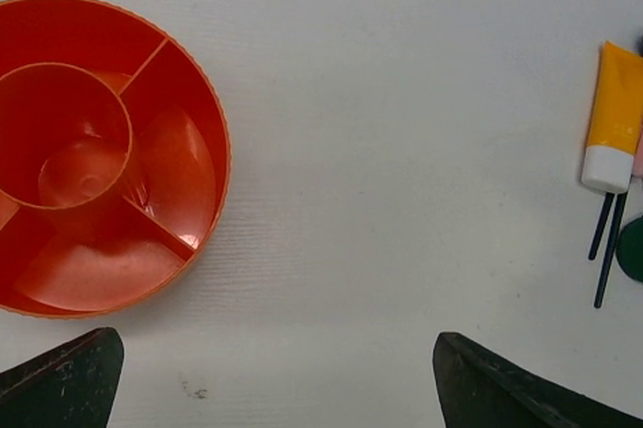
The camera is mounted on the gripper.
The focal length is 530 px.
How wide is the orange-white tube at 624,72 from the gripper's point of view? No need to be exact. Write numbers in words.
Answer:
Four centimetres.
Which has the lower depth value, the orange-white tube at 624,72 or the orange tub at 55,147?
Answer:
The orange tub.
